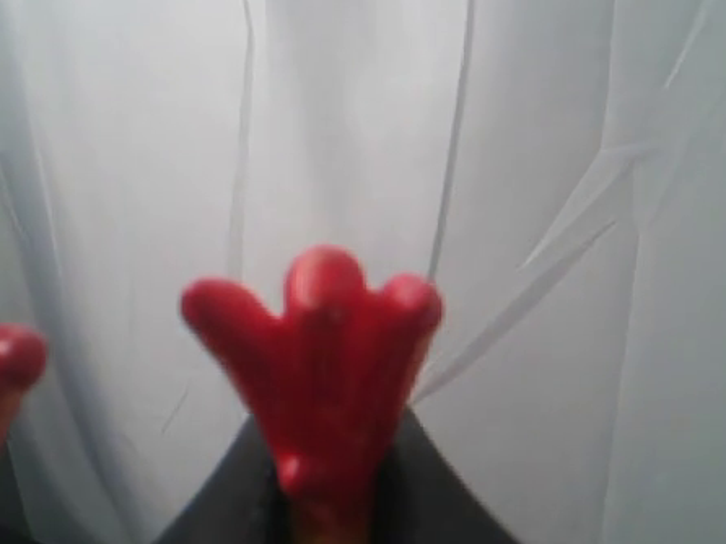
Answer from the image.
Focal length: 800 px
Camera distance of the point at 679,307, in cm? Relative to the camera, the point at 679,307 sits at a depth of 51.1 cm.
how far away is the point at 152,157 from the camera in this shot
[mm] From the lens, the point at 152,157 is about 660 mm away.
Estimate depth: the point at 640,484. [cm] From the lens, the point at 640,484 is about 54.6 cm away.
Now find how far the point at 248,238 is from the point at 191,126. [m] The vector from the point at 191,126 to the point at 248,238 has a length of 0.101 m.
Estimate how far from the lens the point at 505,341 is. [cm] In camera coordinates, the point at 505,341 has a depth of 55.9 cm.
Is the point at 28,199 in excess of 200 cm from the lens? no
